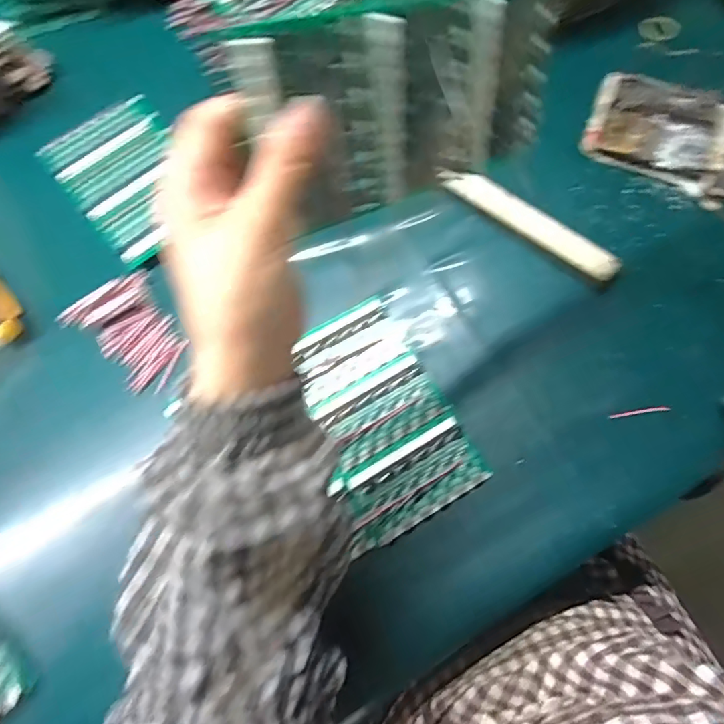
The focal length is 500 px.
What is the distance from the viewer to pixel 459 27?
0.788 feet

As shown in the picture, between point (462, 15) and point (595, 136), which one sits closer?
point (462, 15)

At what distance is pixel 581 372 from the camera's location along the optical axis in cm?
42.4

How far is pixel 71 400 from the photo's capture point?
0.568 m

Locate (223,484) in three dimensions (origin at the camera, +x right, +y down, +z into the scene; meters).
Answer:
(-0.060, 0.054, 0.239)

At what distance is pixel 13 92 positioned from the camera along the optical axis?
0.572 meters

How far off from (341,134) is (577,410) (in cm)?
30.2

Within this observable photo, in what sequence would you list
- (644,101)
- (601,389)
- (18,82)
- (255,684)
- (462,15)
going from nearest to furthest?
(462,15), (255,684), (601,389), (644,101), (18,82)

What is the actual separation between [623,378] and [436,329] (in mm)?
170

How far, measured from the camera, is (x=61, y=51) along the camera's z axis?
0.587 m

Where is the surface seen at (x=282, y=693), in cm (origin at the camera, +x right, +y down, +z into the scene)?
(-3.7, 16.5, 27.0)

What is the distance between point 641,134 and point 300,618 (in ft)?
1.720

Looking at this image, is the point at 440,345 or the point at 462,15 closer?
the point at 462,15

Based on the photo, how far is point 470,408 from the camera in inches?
16.58

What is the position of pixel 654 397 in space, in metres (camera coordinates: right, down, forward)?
(0.252, 0.030, 0.400)

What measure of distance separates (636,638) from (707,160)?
0.445 m

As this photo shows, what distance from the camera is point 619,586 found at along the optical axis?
438 mm

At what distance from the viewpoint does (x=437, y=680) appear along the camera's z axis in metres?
0.398

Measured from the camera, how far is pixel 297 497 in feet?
0.805

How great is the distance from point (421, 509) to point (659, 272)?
307mm

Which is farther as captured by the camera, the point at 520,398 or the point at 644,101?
the point at 644,101

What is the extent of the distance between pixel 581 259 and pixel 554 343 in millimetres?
82

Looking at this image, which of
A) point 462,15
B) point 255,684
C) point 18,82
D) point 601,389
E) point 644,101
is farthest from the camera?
point 18,82
